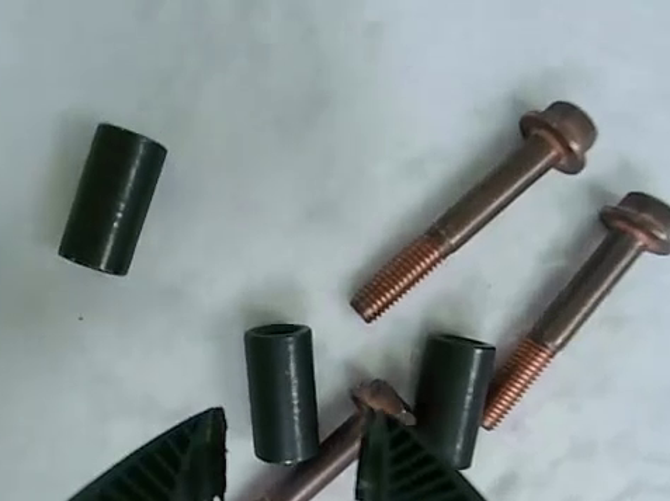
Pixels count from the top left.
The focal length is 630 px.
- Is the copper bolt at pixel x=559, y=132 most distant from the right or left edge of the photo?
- left
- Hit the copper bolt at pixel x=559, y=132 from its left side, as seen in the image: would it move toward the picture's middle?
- no
